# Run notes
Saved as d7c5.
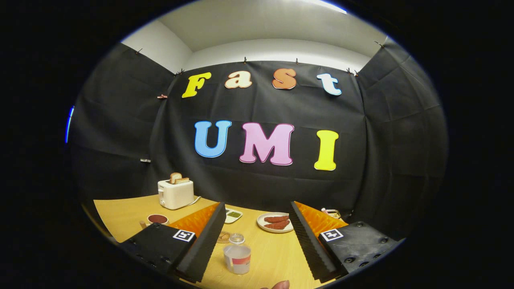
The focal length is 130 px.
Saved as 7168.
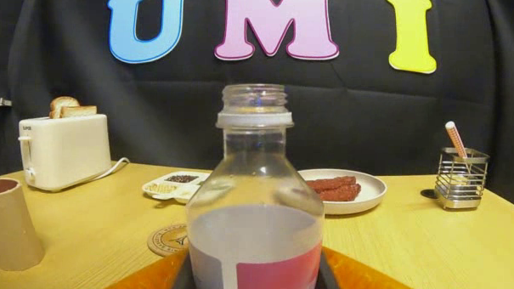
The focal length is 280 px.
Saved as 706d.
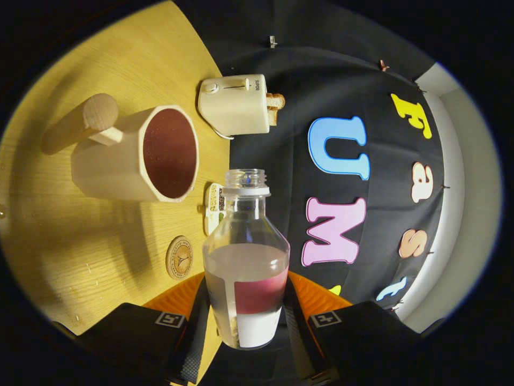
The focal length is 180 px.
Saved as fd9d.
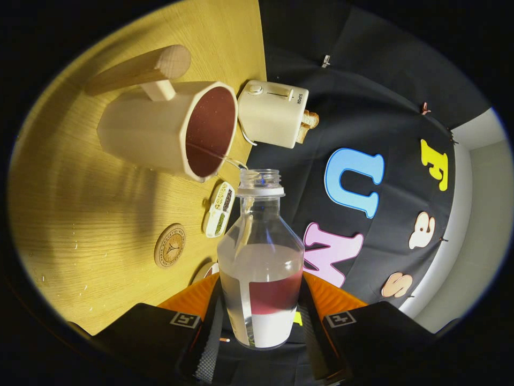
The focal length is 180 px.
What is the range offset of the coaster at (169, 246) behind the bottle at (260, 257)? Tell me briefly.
Looks like 15.1cm.

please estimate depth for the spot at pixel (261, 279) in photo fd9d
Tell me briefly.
It's roughly 9.0cm from the lens.

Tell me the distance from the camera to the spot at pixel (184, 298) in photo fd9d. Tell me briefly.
Roughly 8.7cm.

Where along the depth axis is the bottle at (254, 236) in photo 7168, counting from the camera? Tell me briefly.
9.6cm.

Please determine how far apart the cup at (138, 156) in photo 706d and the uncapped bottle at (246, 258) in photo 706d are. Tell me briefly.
Looks like 8.5cm.

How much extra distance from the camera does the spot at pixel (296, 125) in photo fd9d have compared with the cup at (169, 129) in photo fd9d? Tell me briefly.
About 29.2cm.

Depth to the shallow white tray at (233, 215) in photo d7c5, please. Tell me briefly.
Roughly 53.8cm from the viewpoint.

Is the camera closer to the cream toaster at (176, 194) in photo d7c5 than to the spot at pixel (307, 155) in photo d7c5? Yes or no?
yes

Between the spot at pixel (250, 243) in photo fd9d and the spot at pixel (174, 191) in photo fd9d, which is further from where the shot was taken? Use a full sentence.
The spot at pixel (174, 191) in photo fd9d is the farther one.

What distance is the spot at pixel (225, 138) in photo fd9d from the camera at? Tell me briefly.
Around 13.8cm.

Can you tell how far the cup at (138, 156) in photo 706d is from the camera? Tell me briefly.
Maybe 6.9cm.

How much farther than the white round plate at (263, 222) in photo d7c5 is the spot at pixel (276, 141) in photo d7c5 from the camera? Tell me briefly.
Around 29.1cm, I think.

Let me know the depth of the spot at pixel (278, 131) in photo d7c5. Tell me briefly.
It's about 82.2cm away.

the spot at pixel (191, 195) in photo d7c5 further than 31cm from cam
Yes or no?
yes

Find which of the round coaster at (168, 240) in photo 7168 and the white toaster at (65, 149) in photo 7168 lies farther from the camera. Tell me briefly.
It would be the white toaster.

